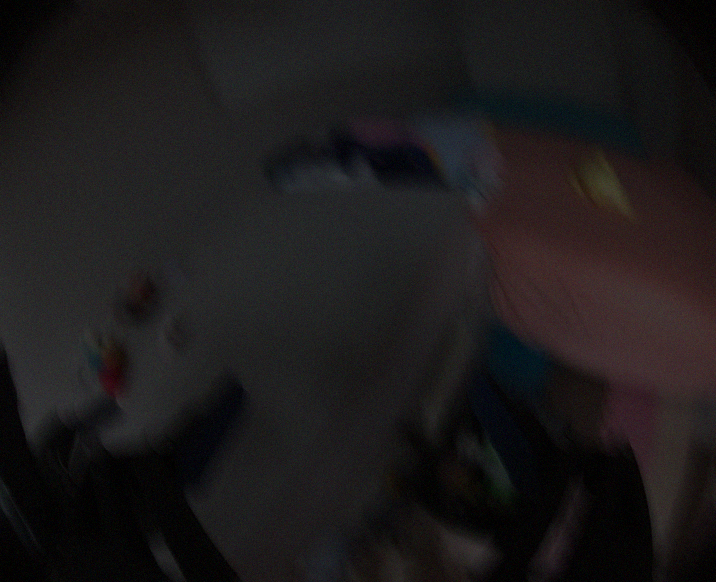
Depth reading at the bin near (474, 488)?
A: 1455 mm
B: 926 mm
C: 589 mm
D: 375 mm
C
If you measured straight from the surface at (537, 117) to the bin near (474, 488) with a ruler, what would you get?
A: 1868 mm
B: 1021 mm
A
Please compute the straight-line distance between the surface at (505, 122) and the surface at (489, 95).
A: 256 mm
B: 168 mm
A
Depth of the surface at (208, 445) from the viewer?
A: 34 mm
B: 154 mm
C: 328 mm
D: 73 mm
D
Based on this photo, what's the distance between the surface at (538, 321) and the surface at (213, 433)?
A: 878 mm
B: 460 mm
A
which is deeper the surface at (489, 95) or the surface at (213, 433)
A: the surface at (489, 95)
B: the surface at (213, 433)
A
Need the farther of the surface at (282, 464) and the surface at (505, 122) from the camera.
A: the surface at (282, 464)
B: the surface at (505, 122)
B
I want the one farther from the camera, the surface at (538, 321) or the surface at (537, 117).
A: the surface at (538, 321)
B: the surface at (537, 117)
B
